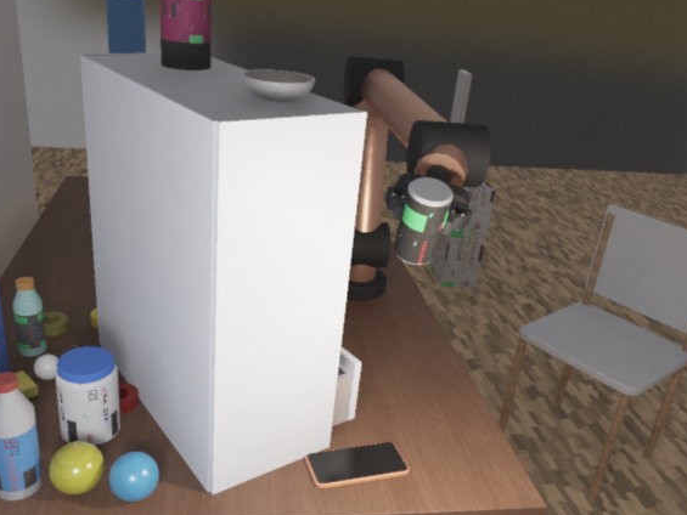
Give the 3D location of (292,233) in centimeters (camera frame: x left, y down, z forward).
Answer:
(6.5, -3.0, 85.8)

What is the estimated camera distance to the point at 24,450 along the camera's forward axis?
88.3 centimetres

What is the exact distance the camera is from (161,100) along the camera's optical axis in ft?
2.76

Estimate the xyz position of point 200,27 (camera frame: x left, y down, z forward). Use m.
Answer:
(0.213, -0.343, 1.003)

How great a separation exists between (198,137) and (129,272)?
14.56 inches

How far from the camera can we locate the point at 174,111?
81.5 centimetres

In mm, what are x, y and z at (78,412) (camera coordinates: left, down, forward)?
(392, 229, 980)

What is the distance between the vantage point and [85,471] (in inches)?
35.38

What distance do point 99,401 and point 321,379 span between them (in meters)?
0.33

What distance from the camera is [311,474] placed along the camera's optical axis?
3.295 feet

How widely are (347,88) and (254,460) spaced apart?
85.5cm

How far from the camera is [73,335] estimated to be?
1293mm

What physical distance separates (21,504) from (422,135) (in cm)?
81.0

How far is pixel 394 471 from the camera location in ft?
3.36

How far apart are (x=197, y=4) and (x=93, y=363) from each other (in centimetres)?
55.3

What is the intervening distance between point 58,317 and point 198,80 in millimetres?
632

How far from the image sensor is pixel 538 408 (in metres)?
2.69

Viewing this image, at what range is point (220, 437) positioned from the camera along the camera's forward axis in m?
0.92
